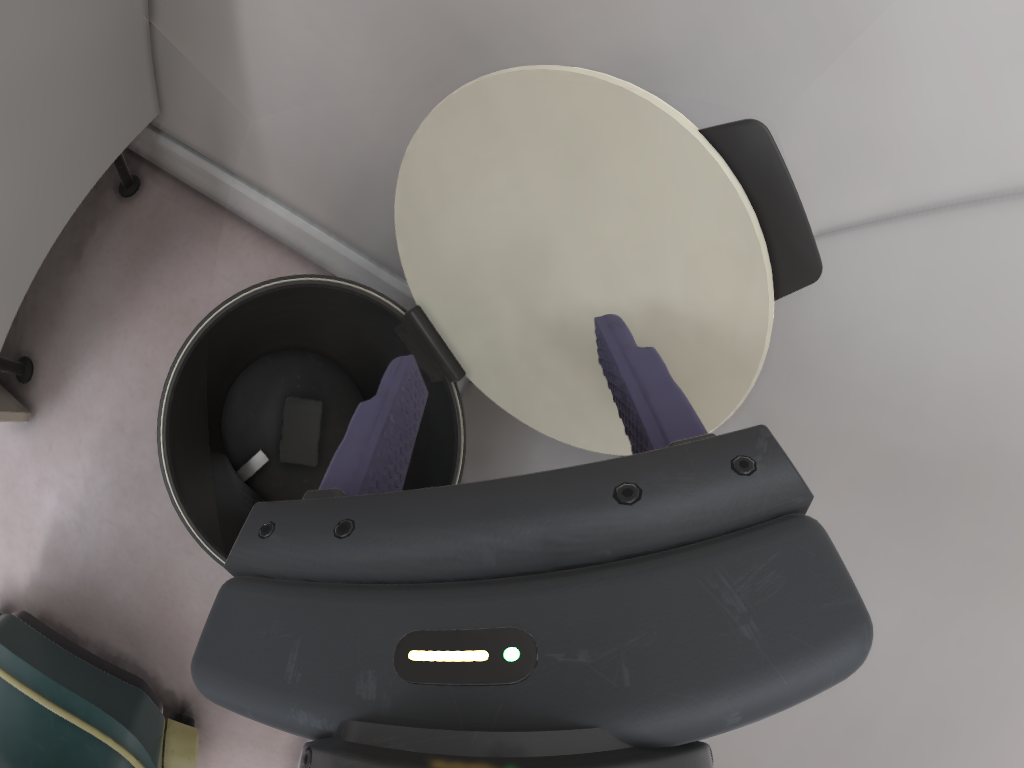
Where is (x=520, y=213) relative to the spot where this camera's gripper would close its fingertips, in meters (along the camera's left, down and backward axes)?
(-0.007, -0.077, -0.034)

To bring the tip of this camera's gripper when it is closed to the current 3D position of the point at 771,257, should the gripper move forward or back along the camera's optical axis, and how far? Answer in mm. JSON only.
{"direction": "back", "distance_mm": 26}

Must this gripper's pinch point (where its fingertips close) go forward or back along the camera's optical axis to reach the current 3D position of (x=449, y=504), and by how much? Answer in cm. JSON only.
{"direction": "back", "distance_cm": 8.8}

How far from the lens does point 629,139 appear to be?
5.10 inches

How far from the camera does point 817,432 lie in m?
0.18

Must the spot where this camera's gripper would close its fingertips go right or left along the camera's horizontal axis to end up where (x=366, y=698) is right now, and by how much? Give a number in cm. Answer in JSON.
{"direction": "left", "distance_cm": 1.7}

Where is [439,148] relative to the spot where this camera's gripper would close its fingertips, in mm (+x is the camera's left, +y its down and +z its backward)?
(38, -121, -34)

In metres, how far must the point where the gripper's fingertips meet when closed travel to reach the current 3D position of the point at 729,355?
0.10

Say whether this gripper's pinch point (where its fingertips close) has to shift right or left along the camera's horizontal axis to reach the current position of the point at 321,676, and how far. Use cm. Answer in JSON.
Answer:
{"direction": "left", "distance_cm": 2.4}

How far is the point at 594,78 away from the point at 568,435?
228 mm

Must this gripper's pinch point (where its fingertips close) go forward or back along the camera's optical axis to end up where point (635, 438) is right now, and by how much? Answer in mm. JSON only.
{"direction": "back", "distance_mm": 51}

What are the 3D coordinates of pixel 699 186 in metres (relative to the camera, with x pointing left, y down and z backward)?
(-0.073, -0.077, -0.125)

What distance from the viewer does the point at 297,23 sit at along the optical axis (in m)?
0.19

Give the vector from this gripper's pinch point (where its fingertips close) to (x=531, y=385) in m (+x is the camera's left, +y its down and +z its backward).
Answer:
(-0.016, 0.012, -0.119)

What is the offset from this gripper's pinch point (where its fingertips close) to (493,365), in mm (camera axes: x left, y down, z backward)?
(11, -3, -132)

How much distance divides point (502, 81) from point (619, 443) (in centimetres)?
22.4

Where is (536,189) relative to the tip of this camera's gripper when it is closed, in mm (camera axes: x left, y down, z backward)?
(-14, -83, -19)

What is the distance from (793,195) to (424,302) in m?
0.25

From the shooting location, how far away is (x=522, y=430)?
43.3 centimetres

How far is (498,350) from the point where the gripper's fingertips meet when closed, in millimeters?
118
